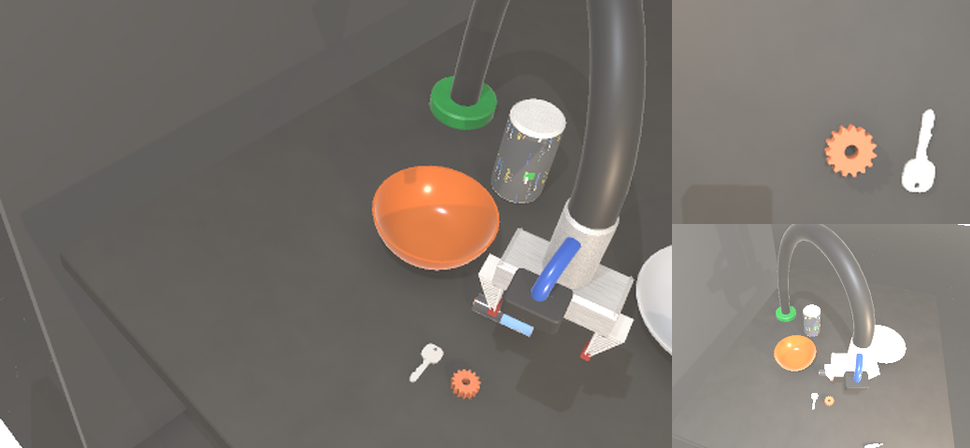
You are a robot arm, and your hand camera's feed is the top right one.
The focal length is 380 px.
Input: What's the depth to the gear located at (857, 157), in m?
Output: approximately 0.227 m
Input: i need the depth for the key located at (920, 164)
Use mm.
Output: approximately 239 mm
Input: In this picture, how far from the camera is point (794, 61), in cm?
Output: approximately 22.9 cm
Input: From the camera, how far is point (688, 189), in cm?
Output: approximately 23.1 cm
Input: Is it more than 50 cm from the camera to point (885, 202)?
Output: no
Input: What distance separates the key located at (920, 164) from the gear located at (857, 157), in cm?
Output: approximately 4.4 cm
